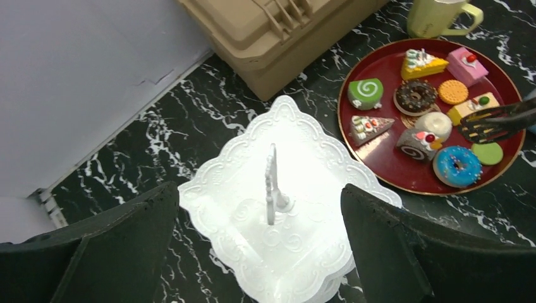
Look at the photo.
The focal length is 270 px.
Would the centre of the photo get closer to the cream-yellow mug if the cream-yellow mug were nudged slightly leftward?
Yes
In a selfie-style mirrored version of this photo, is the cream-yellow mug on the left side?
Yes
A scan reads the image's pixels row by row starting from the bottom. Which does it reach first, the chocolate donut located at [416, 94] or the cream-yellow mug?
The chocolate donut
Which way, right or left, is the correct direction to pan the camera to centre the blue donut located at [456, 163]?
Right
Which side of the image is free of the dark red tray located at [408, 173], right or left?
Left
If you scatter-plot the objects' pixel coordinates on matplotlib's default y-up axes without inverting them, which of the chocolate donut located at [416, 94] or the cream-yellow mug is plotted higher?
The chocolate donut
